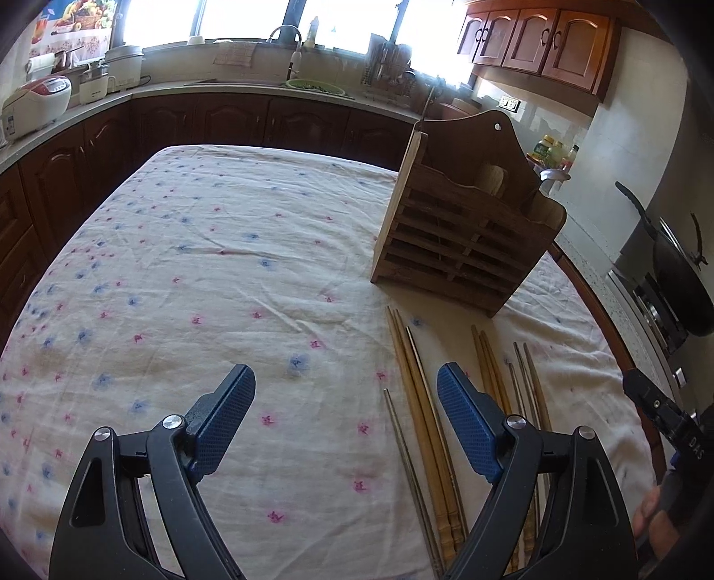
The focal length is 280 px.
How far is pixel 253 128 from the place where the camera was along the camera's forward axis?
3.305 feet

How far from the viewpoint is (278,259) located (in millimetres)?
239

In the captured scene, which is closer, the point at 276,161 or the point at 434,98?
the point at 276,161

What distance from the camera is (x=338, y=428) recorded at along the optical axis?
0.150 m

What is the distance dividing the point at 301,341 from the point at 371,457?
91 millimetres

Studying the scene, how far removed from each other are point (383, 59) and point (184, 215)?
4.744ft

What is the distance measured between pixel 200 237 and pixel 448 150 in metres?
0.242

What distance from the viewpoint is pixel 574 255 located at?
0.404m

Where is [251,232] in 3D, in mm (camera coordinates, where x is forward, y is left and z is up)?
(258, 91, 60)

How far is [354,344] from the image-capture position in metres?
0.197

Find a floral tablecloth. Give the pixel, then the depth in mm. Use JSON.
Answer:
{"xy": [201, 250], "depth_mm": 223}

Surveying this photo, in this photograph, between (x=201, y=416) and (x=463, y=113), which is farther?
(x=463, y=113)

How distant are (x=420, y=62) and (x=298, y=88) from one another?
92.0 centimetres

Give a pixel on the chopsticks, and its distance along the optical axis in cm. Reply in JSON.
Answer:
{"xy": [420, 402], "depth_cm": 17.3}

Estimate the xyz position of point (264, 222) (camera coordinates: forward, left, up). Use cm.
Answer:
(27.5, 8.2, 7.4)

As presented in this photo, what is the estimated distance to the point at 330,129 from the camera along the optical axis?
105.4 cm

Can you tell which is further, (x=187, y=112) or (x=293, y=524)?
(x=187, y=112)

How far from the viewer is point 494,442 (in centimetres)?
6.4

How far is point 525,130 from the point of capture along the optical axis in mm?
1023
